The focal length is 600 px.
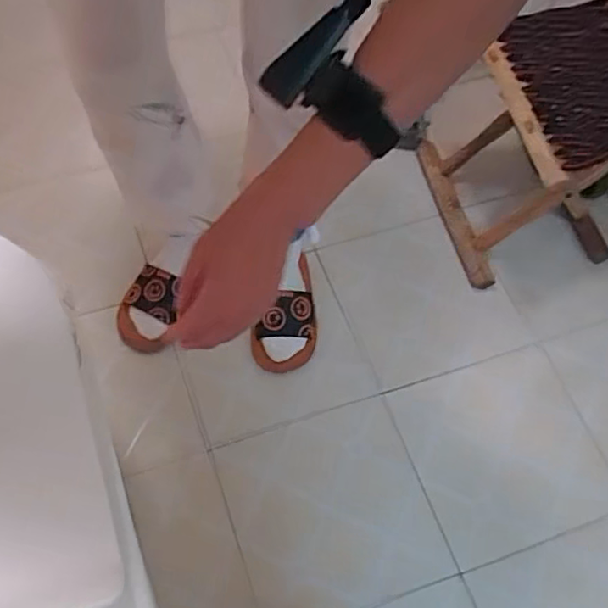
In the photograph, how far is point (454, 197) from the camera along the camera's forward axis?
1122 mm

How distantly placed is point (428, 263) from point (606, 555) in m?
0.532

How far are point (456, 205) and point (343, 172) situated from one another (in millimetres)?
724

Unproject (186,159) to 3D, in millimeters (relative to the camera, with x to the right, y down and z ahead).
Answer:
(-158, -189, 822)

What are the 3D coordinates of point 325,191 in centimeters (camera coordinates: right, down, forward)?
(1.4, -7.8, 44.4)

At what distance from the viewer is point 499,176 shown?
1094mm

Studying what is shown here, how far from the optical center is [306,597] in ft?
2.749

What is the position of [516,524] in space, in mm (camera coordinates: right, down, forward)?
(315, 329, 885)

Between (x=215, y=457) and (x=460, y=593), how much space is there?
408 millimetres

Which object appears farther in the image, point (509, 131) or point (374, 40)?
point (509, 131)

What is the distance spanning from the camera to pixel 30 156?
1.167m

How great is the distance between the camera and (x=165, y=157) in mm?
784

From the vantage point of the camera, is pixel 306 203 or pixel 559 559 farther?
pixel 559 559

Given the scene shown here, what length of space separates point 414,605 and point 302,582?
0.162 metres

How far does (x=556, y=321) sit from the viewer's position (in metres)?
1.021

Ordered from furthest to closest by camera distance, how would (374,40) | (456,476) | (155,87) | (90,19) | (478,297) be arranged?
(478,297) > (456,476) > (155,87) > (90,19) > (374,40)

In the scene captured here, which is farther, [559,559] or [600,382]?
[600,382]

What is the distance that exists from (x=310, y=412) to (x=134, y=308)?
33.2 centimetres

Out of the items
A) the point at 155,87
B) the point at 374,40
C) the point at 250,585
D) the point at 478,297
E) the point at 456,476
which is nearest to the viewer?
the point at 374,40

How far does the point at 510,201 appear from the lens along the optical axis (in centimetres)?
106.8

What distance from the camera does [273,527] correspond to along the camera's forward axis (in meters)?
0.883

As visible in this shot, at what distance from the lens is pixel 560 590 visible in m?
0.839

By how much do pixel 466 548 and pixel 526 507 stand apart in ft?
0.359
